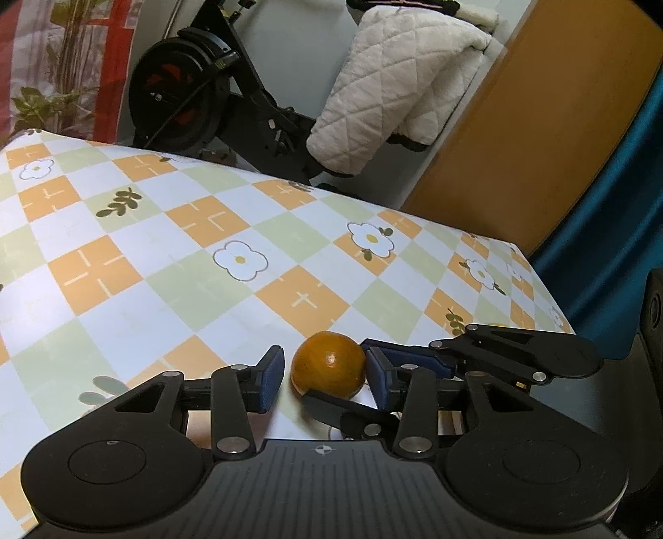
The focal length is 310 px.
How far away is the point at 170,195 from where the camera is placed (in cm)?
24.8

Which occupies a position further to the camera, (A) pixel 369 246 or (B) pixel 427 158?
(B) pixel 427 158

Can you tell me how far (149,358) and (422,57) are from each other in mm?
704

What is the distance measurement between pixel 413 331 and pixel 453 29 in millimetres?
686

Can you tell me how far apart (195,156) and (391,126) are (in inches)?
29.68

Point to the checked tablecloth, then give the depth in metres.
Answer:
(166, 257), 0.203 metres

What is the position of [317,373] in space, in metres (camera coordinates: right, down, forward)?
(-0.004, 0.047, 0.154)

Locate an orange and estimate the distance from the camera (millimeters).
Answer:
(328, 365), 154 millimeters

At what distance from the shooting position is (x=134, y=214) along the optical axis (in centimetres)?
21.6

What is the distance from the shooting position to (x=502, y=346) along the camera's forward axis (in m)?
0.147

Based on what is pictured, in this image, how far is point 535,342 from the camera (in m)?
0.139

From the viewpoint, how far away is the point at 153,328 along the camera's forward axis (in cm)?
16.5

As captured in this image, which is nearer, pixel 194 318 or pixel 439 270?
pixel 194 318

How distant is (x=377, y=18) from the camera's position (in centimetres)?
55.0

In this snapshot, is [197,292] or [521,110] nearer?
[197,292]

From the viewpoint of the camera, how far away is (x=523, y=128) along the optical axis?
44.5 cm

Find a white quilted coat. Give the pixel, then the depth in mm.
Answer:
(394,83), 561 mm

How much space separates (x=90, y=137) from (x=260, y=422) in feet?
2.996

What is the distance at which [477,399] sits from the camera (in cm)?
7.4

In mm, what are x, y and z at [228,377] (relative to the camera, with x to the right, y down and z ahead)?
(-32, 32, 95)
